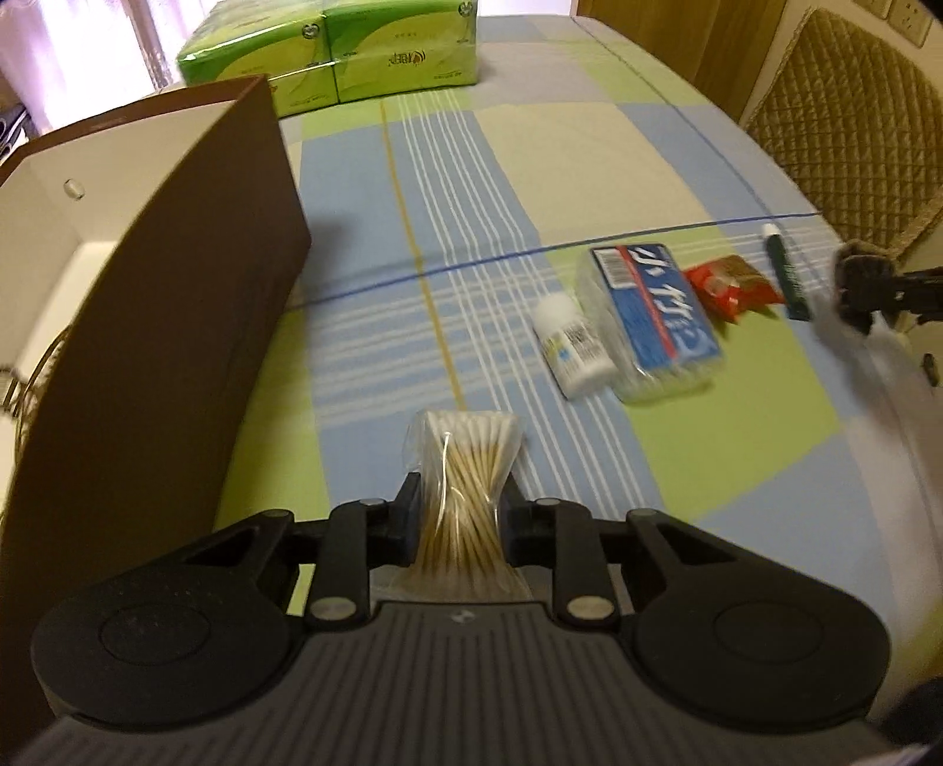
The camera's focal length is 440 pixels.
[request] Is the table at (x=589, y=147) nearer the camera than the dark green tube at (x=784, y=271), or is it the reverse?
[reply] the dark green tube
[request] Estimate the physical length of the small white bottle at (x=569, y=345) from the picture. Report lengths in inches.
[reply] 2.0in or so.
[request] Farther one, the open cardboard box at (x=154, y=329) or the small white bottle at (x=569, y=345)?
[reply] The small white bottle, by depth.
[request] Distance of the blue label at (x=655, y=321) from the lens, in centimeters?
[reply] Its depth is about 19.5cm.
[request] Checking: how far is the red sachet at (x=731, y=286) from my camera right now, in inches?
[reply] Estimated at 8.4in.
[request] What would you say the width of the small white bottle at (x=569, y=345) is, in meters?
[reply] I'd say 0.026m.
